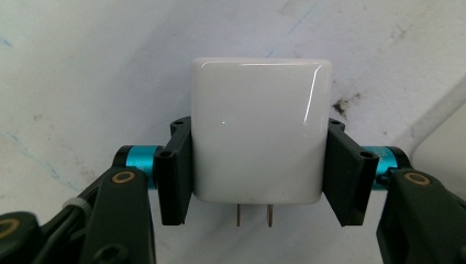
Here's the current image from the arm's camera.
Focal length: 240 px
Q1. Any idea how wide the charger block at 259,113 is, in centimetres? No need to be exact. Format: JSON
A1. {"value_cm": 4}

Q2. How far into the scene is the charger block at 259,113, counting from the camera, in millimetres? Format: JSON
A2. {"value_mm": 70}

